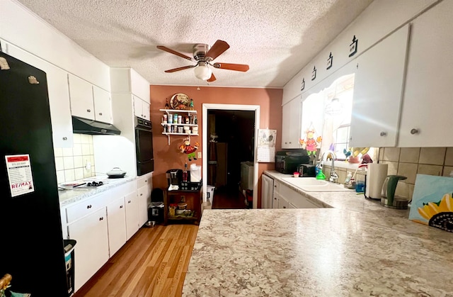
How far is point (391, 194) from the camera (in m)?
1.11
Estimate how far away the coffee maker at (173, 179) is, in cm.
277.3
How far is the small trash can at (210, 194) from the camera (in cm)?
330.9
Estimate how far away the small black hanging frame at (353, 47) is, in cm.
136.0
